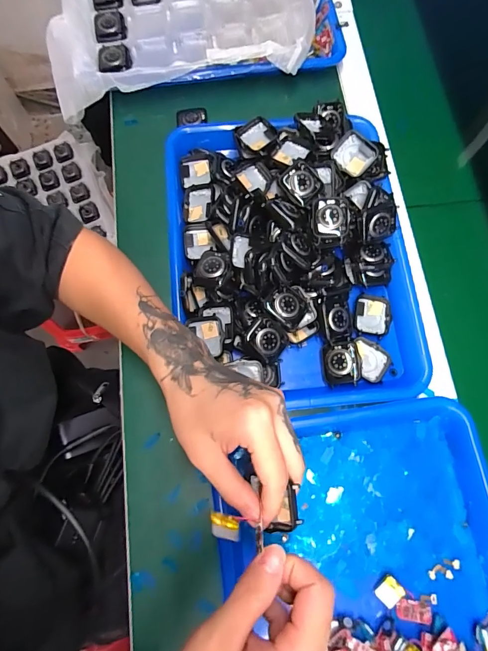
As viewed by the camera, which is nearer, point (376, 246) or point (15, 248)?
point (15, 248)

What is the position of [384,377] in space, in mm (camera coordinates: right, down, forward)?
(143, 52, 373)

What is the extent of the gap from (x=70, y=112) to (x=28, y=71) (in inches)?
38.58

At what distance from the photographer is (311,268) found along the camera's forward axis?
36.6 centimetres

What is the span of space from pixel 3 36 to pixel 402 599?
1560 mm

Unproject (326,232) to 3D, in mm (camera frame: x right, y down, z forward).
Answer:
(82, -93, 364)

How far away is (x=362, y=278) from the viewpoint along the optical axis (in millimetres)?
391

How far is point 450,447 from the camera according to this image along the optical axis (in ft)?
1.17

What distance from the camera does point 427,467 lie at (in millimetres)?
353

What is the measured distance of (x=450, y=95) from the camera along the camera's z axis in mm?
744

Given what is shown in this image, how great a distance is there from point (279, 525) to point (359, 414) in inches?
5.34

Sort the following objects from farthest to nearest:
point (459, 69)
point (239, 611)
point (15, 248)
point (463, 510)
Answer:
1. point (459, 69)
2. point (463, 510)
3. point (15, 248)
4. point (239, 611)

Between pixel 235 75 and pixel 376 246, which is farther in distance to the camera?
pixel 235 75

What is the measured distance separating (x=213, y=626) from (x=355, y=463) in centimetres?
19.6

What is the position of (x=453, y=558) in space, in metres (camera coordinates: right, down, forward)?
(0.191, 0.212, 0.334)

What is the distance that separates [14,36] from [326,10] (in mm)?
1082

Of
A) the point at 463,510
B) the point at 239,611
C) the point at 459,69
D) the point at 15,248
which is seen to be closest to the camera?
the point at 239,611

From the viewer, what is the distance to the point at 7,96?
1.16 m

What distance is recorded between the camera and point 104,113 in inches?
32.95

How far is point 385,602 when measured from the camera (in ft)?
1.05

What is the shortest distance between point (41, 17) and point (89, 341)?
95.1 cm

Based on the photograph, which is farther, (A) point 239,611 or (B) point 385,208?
(B) point 385,208

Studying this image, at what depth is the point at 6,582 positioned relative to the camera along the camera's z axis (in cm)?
31.0
